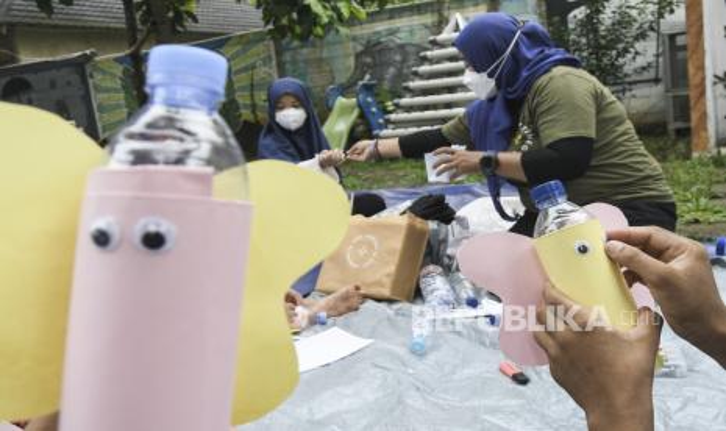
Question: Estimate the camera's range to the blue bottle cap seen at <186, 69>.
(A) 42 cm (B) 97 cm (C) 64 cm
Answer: A

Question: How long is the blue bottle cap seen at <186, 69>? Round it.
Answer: 3 cm.

